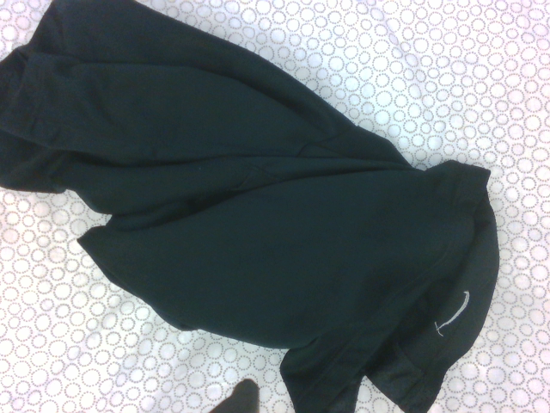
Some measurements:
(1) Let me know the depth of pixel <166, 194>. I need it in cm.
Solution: It's 45 cm away.
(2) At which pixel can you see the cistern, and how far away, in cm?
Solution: This photo doesn't show any cistern.
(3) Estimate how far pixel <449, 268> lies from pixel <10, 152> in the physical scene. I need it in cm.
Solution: Around 39 cm.
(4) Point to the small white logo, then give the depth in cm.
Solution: <456, 314>, 45 cm
